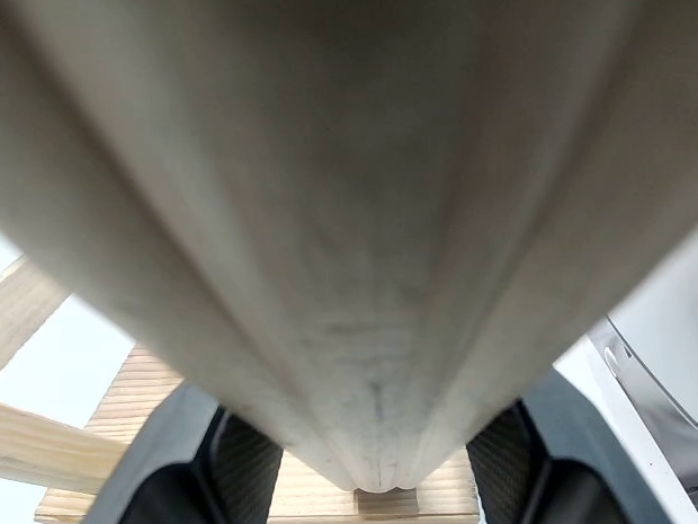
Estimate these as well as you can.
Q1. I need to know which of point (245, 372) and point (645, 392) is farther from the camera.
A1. Point (645, 392).

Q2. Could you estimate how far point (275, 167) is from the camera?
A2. About 1.2 inches.

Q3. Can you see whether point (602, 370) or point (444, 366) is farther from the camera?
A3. Point (602, 370).

